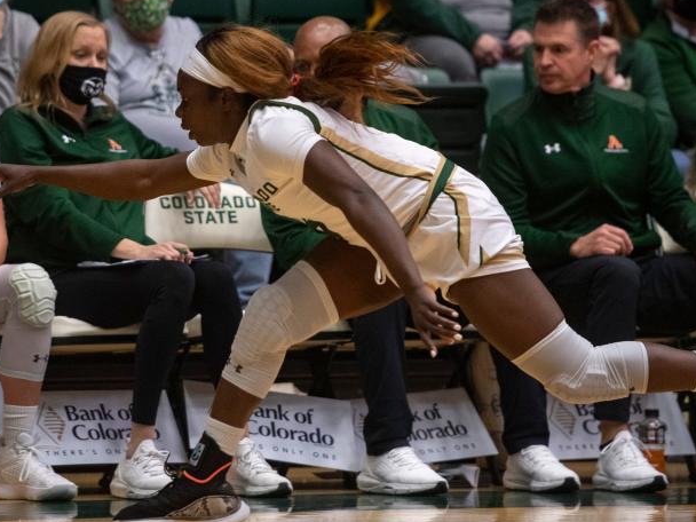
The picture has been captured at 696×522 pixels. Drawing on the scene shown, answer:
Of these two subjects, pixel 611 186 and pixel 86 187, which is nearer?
pixel 86 187

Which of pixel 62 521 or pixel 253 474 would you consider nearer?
pixel 62 521

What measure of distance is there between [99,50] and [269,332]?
11.4 feet

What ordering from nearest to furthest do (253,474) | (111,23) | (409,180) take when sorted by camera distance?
(409,180), (253,474), (111,23)

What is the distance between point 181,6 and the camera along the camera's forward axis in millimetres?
14527

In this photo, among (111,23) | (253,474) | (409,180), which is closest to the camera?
(409,180)

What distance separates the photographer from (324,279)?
25.6 feet

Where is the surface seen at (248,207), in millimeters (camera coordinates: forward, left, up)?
(11370, 379, 204)

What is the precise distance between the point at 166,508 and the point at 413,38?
663 cm

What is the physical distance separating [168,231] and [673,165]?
6.45ft

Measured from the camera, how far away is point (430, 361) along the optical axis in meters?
12.5

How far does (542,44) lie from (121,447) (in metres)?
2.16

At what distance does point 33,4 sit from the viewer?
548 inches

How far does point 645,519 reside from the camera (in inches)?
322

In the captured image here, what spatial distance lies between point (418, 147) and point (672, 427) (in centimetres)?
408

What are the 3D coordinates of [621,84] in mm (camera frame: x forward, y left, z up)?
(12961, -1190, 771)

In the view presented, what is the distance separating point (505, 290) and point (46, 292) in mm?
2381

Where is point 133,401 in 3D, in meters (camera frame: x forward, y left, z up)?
(9.97, 0.72, -0.47)

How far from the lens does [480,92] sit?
12548mm

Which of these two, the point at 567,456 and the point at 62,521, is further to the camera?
the point at 567,456

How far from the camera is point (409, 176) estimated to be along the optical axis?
7669mm

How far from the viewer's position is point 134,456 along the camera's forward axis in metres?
9.80

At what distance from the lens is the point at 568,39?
11.0 metres
